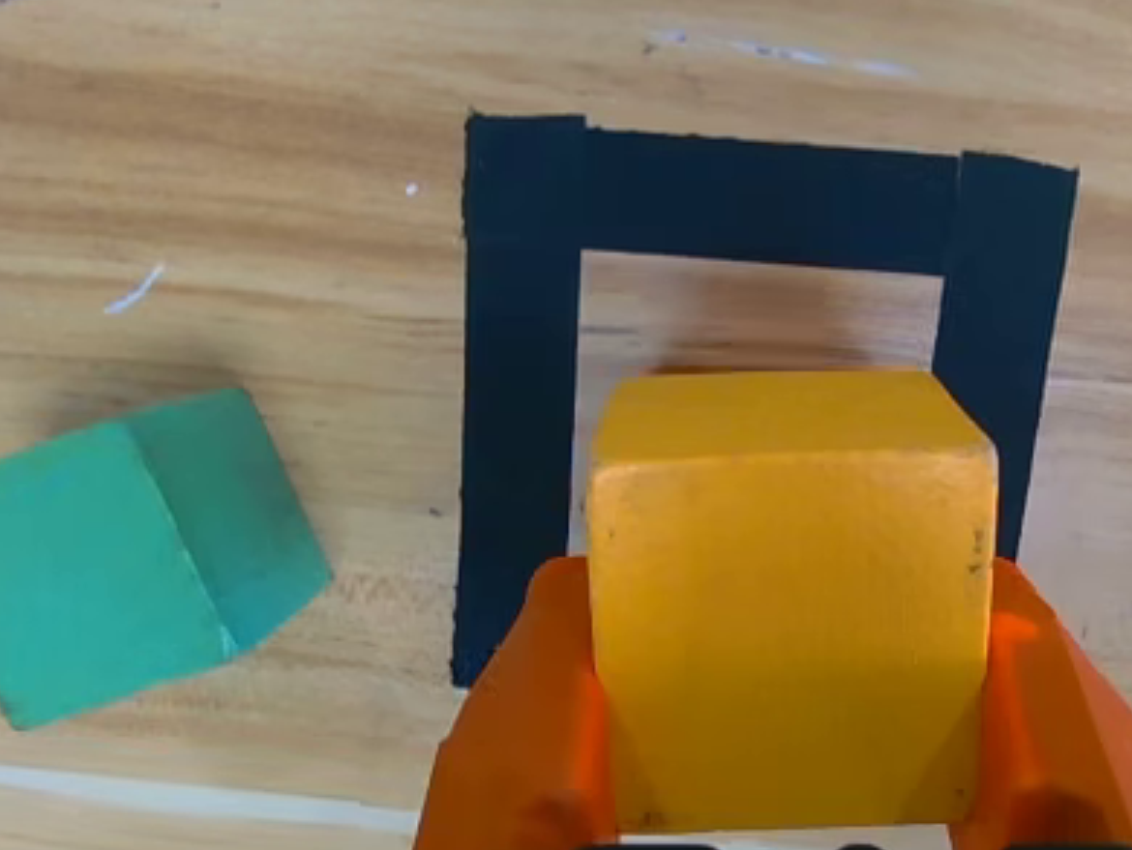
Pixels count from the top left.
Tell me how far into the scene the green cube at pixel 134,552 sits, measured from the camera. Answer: 0.169 metres
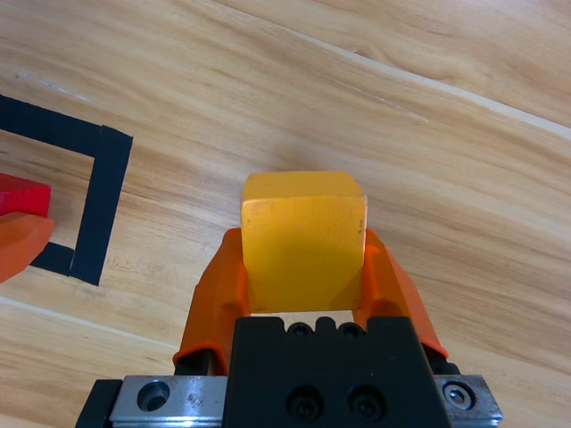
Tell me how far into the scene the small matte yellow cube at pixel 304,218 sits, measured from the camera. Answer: 0.107 metres
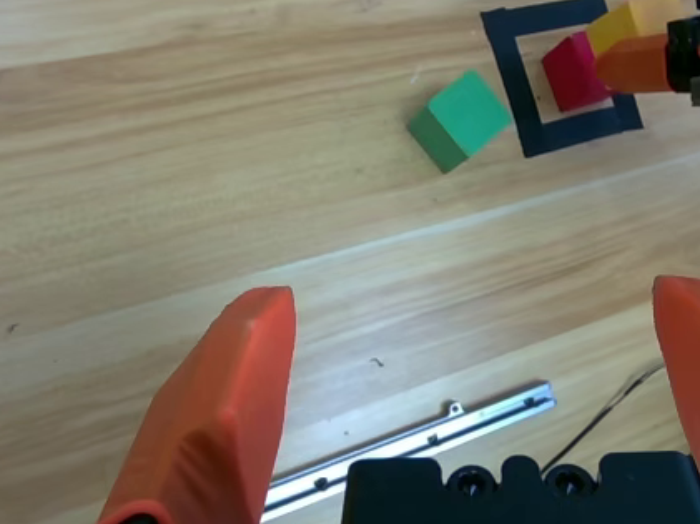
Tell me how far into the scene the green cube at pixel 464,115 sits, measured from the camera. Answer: 0.382 metres
